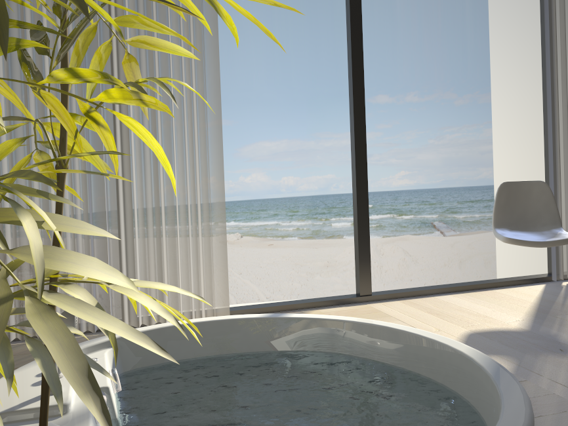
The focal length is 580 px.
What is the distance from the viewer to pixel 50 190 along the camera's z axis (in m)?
2.74

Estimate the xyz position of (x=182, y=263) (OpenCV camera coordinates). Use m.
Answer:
(-0.52, 0.26, 3.00)

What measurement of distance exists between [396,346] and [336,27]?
12.5 m

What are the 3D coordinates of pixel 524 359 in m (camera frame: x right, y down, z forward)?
(0.95, 0.58, 2.35)

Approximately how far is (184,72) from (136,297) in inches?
102

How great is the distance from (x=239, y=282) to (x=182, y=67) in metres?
11.1

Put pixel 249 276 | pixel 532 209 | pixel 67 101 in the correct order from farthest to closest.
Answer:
1. pixel 249 276
2. pixel 532 209
3. pixel 67 101

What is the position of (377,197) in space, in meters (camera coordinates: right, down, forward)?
(2.25, -0.38, 14.03)

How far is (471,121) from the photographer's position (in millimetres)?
13878

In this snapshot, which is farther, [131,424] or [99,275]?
[131,424]

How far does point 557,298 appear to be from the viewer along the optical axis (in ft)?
11.0

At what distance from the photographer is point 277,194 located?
13797mm

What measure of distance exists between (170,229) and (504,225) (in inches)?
73.5

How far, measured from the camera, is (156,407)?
6.37 ft

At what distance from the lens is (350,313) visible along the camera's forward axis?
267cm

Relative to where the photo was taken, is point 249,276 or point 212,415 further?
point 249,276

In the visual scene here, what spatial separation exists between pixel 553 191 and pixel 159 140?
7.95 ft

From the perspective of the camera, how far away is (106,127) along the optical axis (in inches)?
20.9

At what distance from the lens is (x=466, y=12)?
13693 millimetres

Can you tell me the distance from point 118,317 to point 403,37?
12.4 meters

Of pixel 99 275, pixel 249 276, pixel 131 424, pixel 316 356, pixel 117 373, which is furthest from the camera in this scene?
pixel 249 276

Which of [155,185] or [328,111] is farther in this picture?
[328,111]

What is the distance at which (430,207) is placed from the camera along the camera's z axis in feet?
46.1
